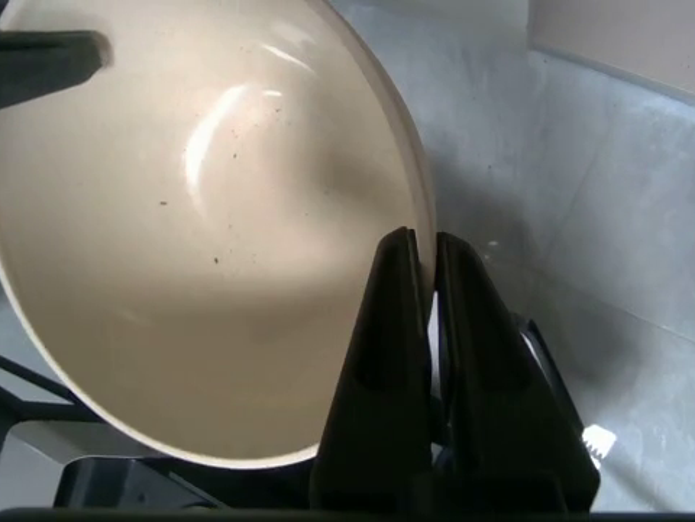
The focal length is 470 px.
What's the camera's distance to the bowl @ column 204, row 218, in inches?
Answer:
The bowl @ column 204, row 218 sits about 8 in away.
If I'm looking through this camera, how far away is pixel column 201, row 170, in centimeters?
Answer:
I'd say 21 cm.
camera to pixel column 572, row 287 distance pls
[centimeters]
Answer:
60 cm or so.
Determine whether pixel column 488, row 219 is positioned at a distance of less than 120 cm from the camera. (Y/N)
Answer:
Y.
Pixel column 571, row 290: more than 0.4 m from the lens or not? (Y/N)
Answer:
Y.
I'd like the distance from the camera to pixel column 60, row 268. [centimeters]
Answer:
Around 20 cm.
